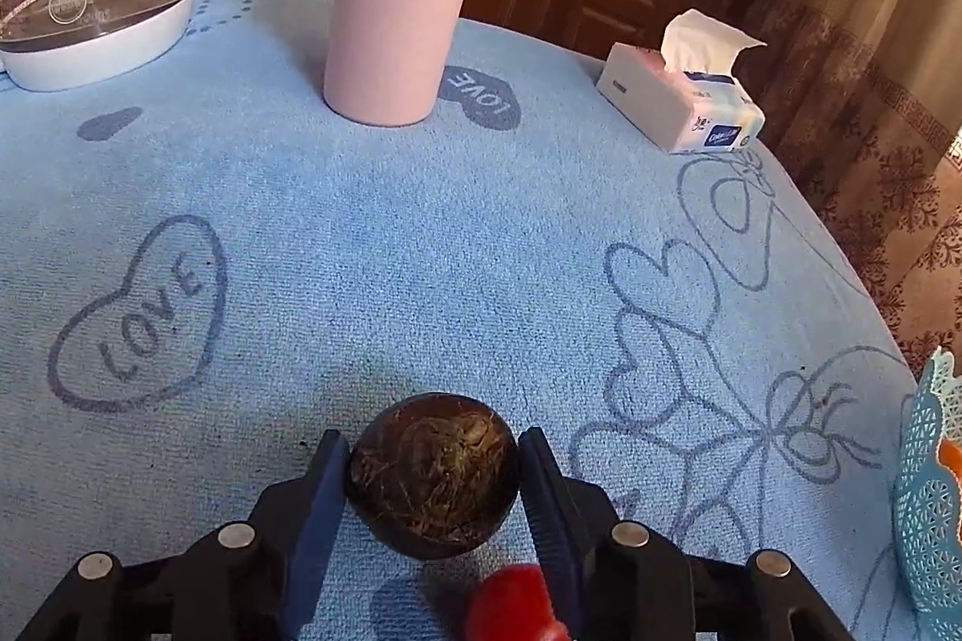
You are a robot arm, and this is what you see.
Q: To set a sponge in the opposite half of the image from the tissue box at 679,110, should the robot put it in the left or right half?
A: left
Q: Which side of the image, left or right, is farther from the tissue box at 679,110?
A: left
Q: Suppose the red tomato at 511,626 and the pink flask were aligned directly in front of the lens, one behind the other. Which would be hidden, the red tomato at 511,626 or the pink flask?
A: the pink flask
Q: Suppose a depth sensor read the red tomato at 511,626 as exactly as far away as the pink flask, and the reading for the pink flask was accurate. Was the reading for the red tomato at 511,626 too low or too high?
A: too high
